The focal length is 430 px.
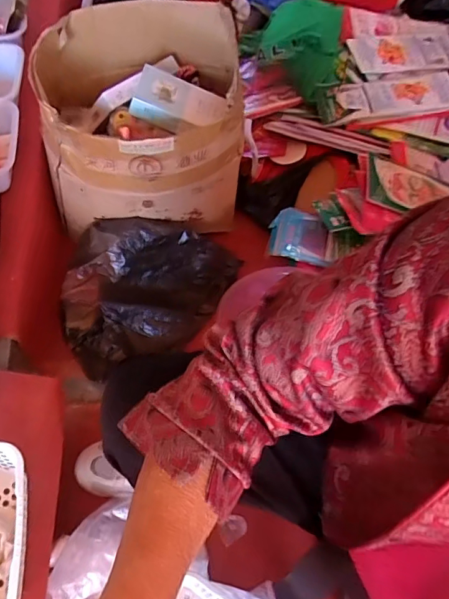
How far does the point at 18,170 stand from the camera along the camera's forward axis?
79.1cm

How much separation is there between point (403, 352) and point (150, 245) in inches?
27.57

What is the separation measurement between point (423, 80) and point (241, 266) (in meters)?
0.583

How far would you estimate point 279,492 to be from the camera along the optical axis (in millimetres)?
375

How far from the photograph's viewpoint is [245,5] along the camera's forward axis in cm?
132.7

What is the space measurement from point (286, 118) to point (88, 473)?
2.907 feet

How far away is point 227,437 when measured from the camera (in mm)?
269

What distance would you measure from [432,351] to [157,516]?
164 millimetres

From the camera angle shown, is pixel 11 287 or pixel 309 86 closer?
pixel 11 287

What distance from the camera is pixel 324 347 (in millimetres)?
241

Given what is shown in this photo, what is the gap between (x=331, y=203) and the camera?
3.011 feet

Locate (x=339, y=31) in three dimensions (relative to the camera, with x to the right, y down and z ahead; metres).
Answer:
(0.238, -0.606, 1.099)

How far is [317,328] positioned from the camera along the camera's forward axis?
243 millimetres

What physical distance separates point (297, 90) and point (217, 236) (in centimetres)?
38.8

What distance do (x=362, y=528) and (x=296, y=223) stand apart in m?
0.700

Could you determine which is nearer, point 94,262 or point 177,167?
point 177,167

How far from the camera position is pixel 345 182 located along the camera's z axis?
1.032m

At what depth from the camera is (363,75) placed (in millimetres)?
1076

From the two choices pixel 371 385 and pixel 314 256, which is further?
pixel 314 256

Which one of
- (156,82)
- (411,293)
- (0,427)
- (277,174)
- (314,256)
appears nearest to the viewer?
(411,293)

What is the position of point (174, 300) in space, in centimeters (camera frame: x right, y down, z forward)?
(-11.8, 0.6, 90.5)

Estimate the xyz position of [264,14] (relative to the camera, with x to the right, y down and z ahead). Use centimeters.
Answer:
(9.3, -84.0, 138.4)

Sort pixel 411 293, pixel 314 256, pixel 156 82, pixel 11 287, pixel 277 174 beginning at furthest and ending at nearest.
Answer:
pixel 277 174
pixel 314 256
pixel 156 82
pixel 11 287
pixel 411 293
